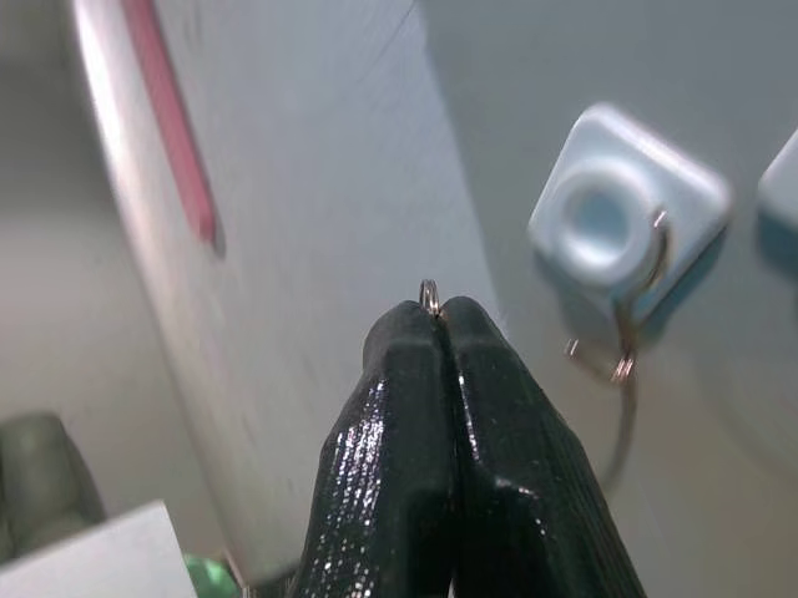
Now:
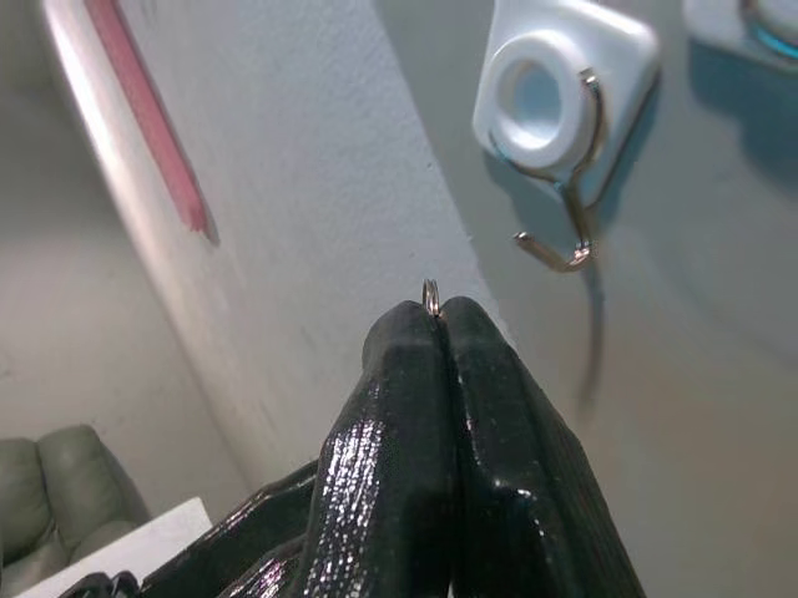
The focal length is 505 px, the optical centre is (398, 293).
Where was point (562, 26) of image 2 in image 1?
[637, 168]
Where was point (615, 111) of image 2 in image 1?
[677, 252]
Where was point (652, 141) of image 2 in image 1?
[708, 283]
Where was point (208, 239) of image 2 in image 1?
[214, 250]
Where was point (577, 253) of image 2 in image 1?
[618, 363]
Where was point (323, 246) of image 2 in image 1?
[342, 286]
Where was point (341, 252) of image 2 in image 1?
[361, 297]
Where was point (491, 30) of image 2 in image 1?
[564, 150]
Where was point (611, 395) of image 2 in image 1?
[631, 496]
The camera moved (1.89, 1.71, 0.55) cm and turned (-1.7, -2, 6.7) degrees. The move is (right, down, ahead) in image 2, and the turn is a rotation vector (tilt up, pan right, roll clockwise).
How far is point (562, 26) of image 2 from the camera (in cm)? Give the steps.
Match in image 1: (637, 168)
Lens distortion: small
Corrected for the turn = (637, 168) rotated by (1.7, 2, -6.7) degrees = (643, 121)
Disparity in y = 121 - 26 = 95 px
Pixels from centre = 121 - 293 = -172 px
Depth = (focal length · move down - pixels from centre · move ahead) / disparity = (505 · 1.71 - (-172) · 0.55) / 95 = (863.55 - (-94.6)) / 95 = 958.15 / 95 = 10.1 cm
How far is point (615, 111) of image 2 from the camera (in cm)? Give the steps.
Match in image 1: (677, 252)
Lens distortion: small
Corrected for the turn = (677, 252) rotated by (1.7, 2, -6.7) degrees = (694, 202)
Disparity in y = 202 - 111 = 91 px
Pixels from centre = 202 - 293 = -91 px
Depth = (focal length · move down - pixels from centre · move ahead) / disparity = (505 · 1.71 - (-91) · 0.55) / 91 = (863.55 - (-50.05)) / 91 = 913.6 / 91 = 10.0 cm
